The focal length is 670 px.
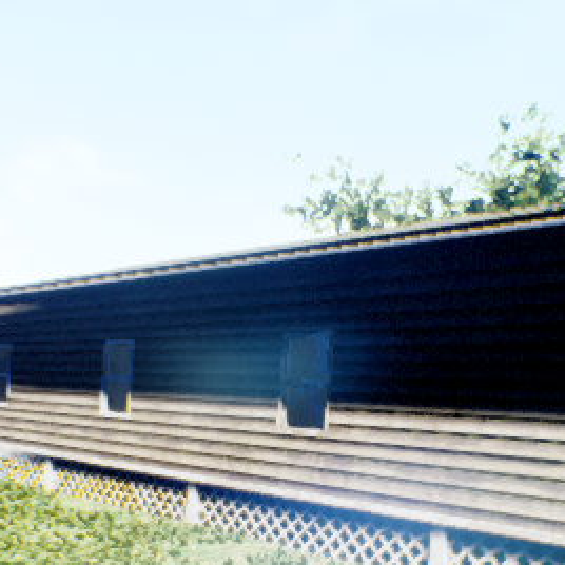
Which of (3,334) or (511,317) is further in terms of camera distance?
(3,334)

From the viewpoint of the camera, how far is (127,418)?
1333cm

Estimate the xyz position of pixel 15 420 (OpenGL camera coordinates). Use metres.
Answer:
(-6.47, -3.42, -16.29)

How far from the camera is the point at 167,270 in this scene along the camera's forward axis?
11237mm

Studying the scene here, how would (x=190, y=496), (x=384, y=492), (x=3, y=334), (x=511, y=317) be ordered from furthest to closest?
(x=3, y=334), (x=190, y=496), (x=384, y=492), (x=511, y=317)

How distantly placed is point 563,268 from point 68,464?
11.2 meters

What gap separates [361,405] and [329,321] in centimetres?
144

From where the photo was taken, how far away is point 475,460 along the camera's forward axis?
829 centimetres

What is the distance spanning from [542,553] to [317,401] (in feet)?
23.9

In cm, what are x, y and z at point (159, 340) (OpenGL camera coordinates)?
(-234, -118, -1307)

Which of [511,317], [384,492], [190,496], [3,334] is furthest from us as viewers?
[3,334]

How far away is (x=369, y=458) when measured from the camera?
9350 millimetres

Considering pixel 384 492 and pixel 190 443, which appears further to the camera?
pixel 190 443

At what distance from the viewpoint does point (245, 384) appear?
37.1 feet

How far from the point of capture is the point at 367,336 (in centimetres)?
984

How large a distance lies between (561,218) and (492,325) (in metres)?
1.94

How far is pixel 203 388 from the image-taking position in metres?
12.0

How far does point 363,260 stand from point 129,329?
5.94 meters

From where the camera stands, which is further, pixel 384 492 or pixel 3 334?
pixel 3 334

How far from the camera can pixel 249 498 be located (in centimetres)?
1086

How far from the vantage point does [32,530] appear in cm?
1035

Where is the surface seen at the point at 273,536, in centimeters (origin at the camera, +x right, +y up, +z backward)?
(-15, -412, -1036)

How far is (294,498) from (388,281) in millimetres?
3643
